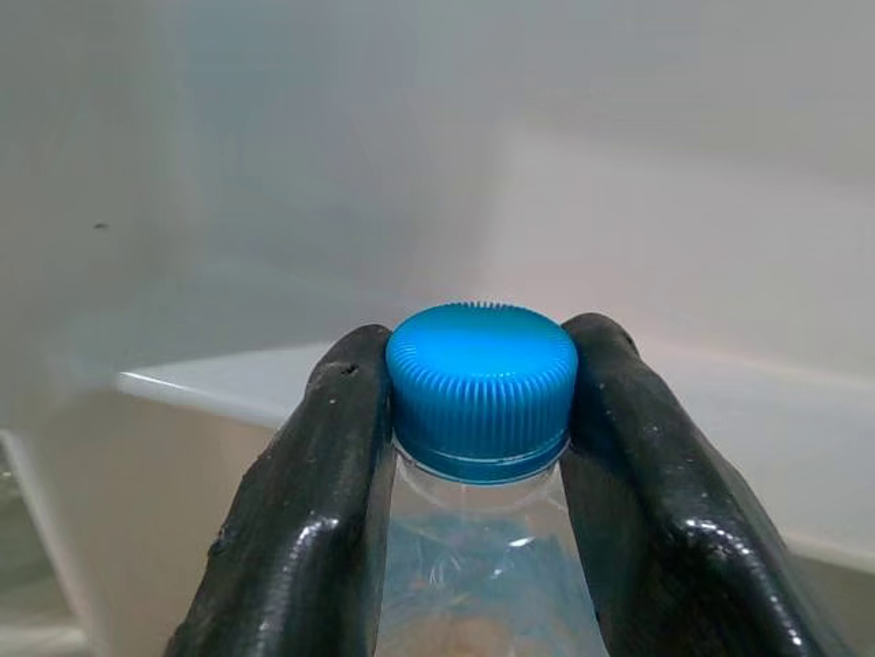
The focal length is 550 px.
Does the blue cap at pixel [481, 372] measure wider than 0.52 in? (yes/no)
Yes
What camera-frame translation would place the bottle at pixel [469, 430] exactly where the blue cap at pixel [481, 372] is (left/right, up/down, forward/back)?
0.1 in right, 0.3 in up, 0.0 in forward
